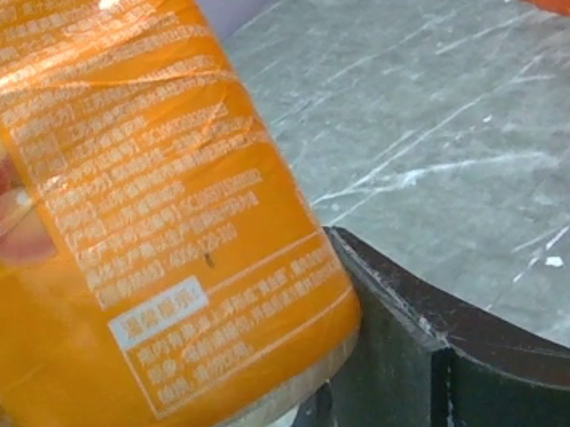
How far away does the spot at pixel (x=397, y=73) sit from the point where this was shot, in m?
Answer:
0.564 meters, roughly.
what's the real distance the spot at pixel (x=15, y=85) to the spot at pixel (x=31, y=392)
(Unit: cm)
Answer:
Close to 4.1 centimeters.
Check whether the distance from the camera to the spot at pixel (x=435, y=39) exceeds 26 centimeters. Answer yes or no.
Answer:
Yes
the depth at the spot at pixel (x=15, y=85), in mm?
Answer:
It's roughly 90 millimeters from the lens.
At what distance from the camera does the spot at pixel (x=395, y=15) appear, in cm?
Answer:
It's roughly 62.5 centimeters from the lens.
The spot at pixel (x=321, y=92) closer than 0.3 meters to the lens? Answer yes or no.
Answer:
No
